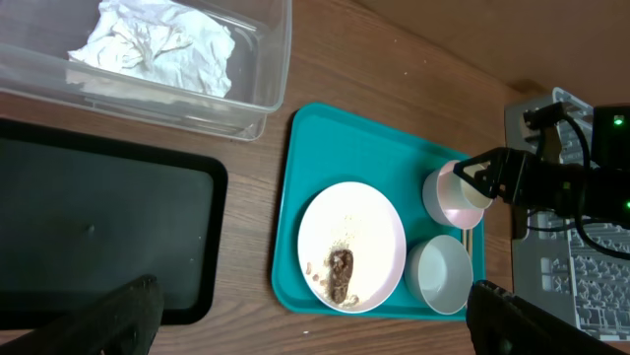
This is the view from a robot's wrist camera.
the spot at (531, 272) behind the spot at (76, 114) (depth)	25.6 centimeters
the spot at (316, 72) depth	52.3 centimeters
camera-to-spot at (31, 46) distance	35.3 centimeters
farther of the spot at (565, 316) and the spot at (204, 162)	the spot at (565, 316)
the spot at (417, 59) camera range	64.1 centimeters
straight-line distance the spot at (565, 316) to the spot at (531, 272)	8.7 centimeters
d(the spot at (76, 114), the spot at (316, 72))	33.4 centimeters
